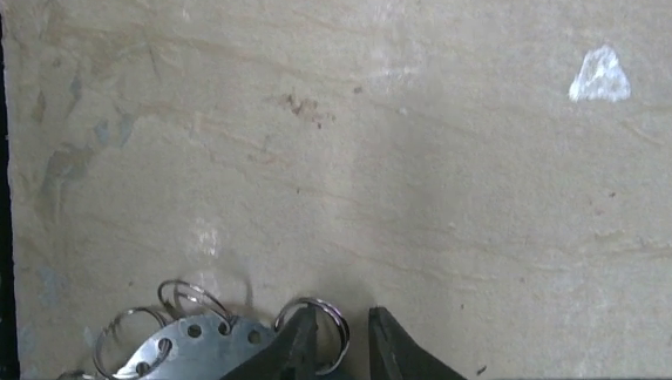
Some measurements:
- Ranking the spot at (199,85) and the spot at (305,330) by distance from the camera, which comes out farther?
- the spot at (199,85)
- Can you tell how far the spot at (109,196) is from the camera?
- 15.7cm
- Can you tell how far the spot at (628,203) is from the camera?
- 14.7cm
